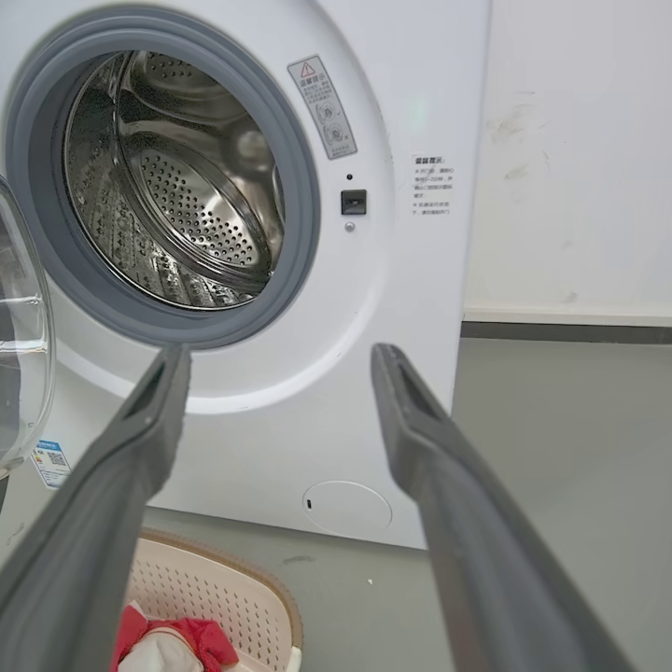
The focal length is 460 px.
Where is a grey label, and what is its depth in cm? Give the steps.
Pixel: (323, 106)
Endpoints: (302, 60), (347, 156)
Size in the image = √((347 - 302)² + (156 - 60)²) = 106 px
Real size ≈ 8.3 cm
Distance = focal length × real size / size in the image = 460 × 8.3 / 106 = 36.0 cm
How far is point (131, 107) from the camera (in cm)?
81.0
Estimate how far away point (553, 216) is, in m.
0.893
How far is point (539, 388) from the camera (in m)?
0.895
